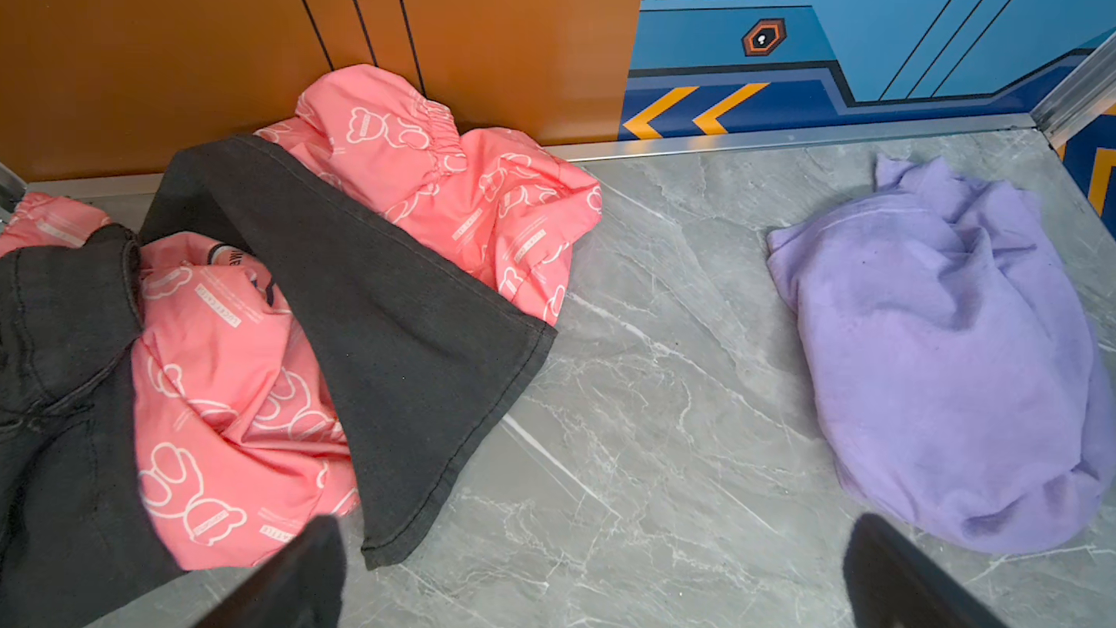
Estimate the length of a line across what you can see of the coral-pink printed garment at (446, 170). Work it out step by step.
Physical span ≈ 25.5 cm
Edge pixels: (314, 83), (571, 253)
Span in the image = √((571 − 314)² + (253 − 83)²) = 308 px
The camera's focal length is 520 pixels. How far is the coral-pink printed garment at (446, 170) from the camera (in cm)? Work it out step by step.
Depth = focal length × physical span ÷ span in the image = 520 × 25.5 ÷ 308 = 43.1 cm
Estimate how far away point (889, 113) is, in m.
0.65
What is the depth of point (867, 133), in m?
0.63
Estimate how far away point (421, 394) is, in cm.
38.4
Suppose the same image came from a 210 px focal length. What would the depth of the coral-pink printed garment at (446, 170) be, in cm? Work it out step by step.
Depth = focal length × physical span ÷ span in the image = 210 × 25.5 ÷ 308 = 17.4 cm
